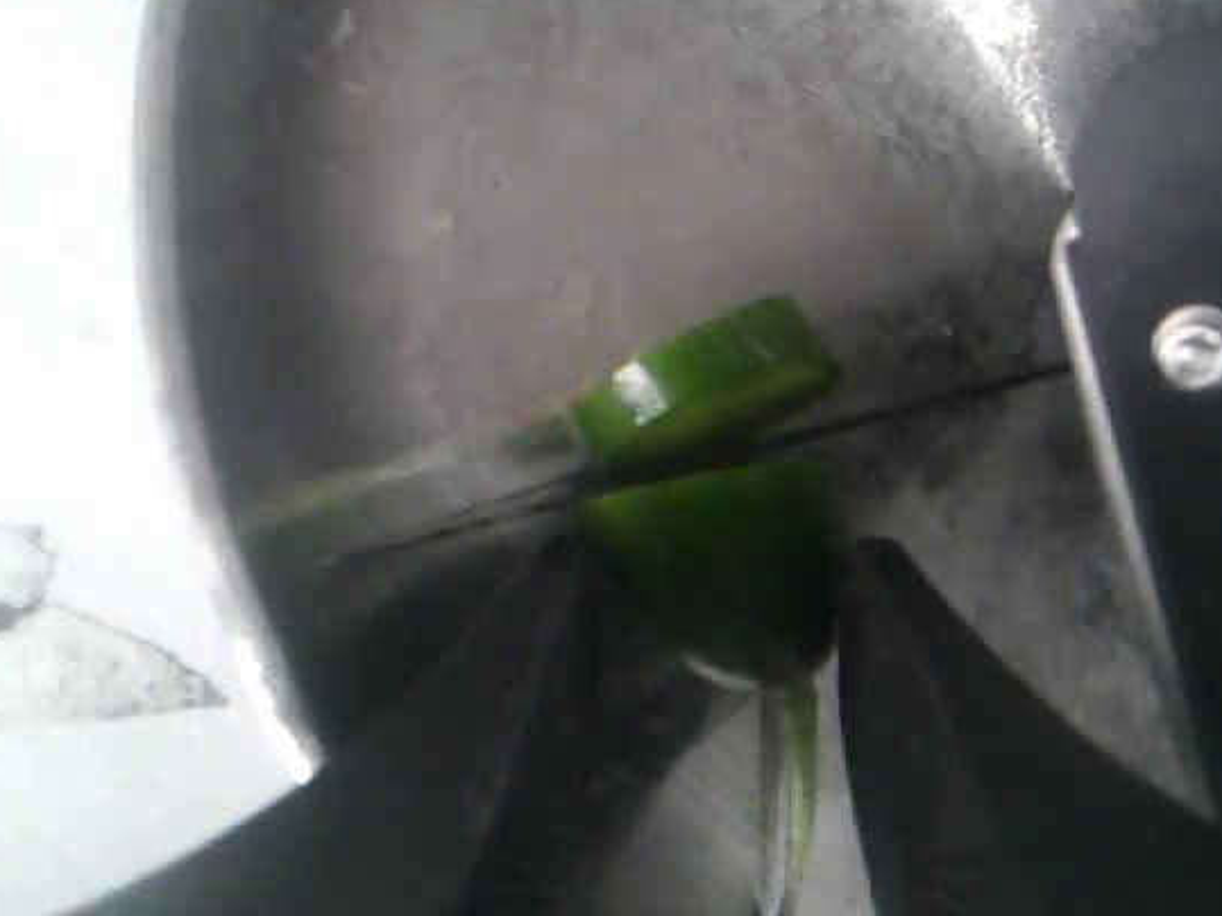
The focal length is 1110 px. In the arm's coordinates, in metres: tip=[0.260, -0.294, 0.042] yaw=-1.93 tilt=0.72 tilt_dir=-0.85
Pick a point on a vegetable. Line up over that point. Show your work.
Vegetable: pixel (749, 554)
Spot straight below the gripper: (724, 619)
Error right in the picture ≈ -0.001 m
Error up in the picture ≈ 0.006 m
Picture right, in the arm's axes = (cos(yaw), sin(yaw)) = (cos(-1.93), sin(-1.93)) = (-0.352, -0.936)
Picture up, in the arm's axes = (-sin(yaw), cos(yaw)) = (0.936, -0.352)
Move = error right × picture right + error up × picture up = -0.001 × (-0.352, -0.936) + 0.006 × (0.936, -0.352) = (0.006, -0.001) m
New position = tip + move = (0.260, -0.294) + (0.006, -0.001) = (0.266, -0.295) m
Length of the move = √(0.006² + (-0.001)²) = 0.006 m
Lined up already (within 0.02 m)? 0.006 < 0.02, so yes
